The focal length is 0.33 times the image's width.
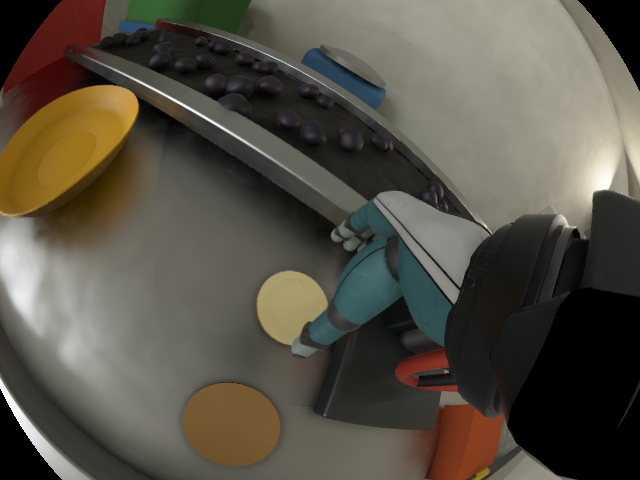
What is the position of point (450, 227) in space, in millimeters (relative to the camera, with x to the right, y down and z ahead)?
(45, -4, 63)

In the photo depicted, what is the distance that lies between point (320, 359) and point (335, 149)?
1.190 feet

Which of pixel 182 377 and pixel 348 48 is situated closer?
pixel 182 377

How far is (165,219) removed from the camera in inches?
8.12

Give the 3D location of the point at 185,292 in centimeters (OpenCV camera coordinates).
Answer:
(-14.0, 5.5, 18.6)

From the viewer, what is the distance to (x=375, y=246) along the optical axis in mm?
91

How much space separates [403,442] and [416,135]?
7.498 feet

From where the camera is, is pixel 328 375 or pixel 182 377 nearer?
pixel 182 377

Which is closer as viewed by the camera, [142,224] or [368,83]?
[142,224]

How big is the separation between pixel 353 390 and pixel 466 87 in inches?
90.71

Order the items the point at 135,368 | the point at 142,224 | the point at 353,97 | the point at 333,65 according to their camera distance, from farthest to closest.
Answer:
1. the point at 333,65
2. the point at 353,97
3. the point at 142,224
4. the point at 135,368

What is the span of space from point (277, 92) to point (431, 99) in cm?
190.2

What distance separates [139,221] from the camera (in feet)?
0.61

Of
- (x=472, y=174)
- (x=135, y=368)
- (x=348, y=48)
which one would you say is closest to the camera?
(x=135, y=368)

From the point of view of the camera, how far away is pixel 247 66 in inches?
16.85

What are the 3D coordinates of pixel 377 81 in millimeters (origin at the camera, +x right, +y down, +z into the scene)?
(389, -1072, 1123)

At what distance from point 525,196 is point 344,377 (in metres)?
2.92

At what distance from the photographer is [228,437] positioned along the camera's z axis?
0.13 m

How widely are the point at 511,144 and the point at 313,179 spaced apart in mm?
2462

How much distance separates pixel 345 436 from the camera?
0.18 metres

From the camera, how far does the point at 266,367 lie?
192 mm

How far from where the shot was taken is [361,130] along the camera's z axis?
520mm

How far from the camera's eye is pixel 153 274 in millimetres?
174
